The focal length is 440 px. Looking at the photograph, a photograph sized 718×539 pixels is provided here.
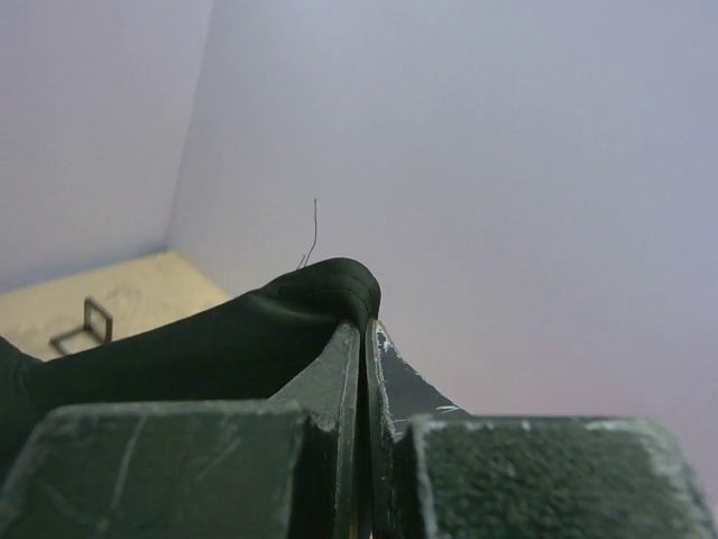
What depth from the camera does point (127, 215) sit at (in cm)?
100.0

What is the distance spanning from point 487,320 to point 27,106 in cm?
84.7

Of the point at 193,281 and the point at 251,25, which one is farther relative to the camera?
the point at 193,281

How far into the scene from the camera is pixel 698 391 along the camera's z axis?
63.0 centimetres

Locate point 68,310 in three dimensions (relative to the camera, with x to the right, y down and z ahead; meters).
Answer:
(-0.585, 0.066, 0.854)

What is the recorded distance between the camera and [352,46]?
75.9 centimetres

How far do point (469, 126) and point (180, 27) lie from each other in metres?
0.601

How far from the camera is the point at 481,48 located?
659mm

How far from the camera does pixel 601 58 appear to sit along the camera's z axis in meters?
0.589

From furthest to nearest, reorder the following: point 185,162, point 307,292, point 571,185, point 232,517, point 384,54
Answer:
1. point 185,162
2. point 384,54
3. point 571,185
4. point 307,292
5. point 232,517

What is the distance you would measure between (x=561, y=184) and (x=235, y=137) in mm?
660

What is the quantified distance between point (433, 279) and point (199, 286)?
1.924ft

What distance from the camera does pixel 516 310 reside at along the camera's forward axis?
2.404 ft

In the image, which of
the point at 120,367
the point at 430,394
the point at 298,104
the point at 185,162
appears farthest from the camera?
the point at 185,162

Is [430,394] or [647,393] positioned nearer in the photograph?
[430,394]

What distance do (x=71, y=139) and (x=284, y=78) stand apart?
16.12 inches

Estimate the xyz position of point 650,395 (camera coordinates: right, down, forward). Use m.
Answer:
(0.428, 0.181, 0.663)

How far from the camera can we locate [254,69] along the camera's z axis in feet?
2.864

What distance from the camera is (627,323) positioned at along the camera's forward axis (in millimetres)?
653

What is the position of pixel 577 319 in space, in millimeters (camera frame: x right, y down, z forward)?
(328, 67, 688)

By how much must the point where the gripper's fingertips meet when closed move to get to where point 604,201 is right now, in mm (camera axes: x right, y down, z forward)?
(341, -126, 481)

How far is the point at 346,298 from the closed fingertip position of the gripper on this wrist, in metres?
0.016

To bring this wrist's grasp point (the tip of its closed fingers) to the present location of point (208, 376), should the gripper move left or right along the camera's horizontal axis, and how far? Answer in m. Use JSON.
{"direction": "left", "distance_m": 0.071}

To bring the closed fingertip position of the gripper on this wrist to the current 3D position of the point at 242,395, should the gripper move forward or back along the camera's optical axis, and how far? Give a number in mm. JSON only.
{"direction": "forward", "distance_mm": 48}

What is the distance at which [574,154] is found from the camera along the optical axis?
63.3 centimetres

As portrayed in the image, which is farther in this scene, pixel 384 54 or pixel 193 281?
pixel 193 281

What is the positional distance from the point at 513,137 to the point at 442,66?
6.30 inches
